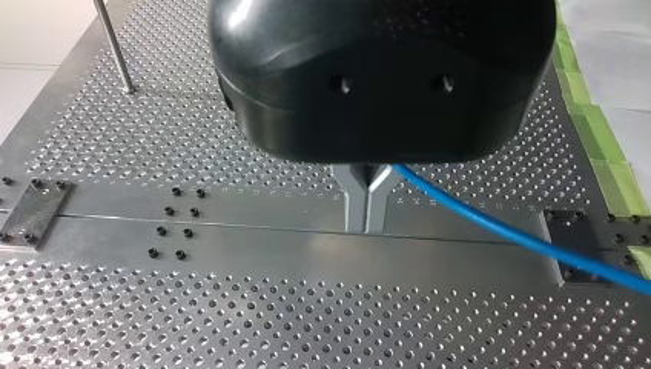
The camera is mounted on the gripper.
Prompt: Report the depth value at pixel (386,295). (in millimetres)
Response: 491 mm

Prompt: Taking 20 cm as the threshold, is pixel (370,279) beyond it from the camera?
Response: yes

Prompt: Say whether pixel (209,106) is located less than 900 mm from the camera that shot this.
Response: yes

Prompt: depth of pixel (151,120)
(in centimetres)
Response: 66.2 cm

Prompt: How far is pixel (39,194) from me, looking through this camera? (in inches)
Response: 22.2 in

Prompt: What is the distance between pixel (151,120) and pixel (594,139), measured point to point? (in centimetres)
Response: 62.3 cm

